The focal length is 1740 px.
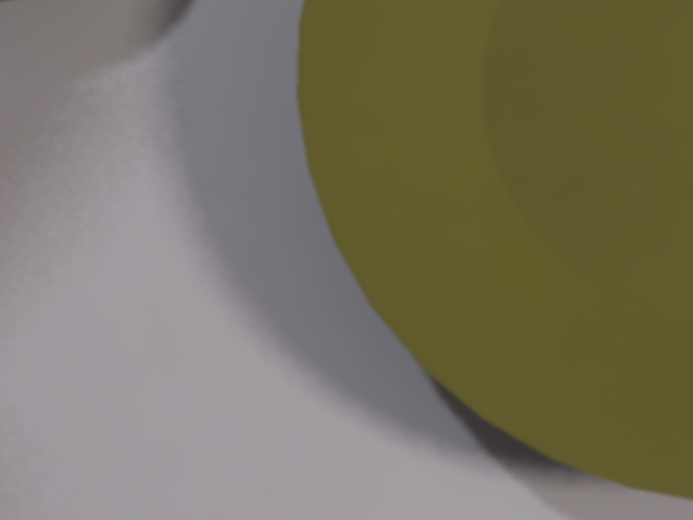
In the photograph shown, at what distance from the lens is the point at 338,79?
1.638 ft

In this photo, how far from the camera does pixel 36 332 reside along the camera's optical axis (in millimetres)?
506

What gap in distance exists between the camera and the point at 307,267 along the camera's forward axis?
50.7 cm

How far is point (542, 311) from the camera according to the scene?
491 millimetres

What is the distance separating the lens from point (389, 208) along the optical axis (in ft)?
1.615

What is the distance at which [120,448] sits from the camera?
496 millimetres

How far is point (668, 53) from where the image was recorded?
0.515m

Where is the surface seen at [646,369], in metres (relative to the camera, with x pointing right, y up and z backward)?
(0.084, -0.031, -0.485)

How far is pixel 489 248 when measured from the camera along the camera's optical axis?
19.58 inches

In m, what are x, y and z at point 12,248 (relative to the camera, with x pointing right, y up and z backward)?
(-0.099, 0.003, -0.513)

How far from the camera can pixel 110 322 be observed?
0.506m

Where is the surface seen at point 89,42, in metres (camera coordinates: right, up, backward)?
(-0.078, 0.066, -0.528)
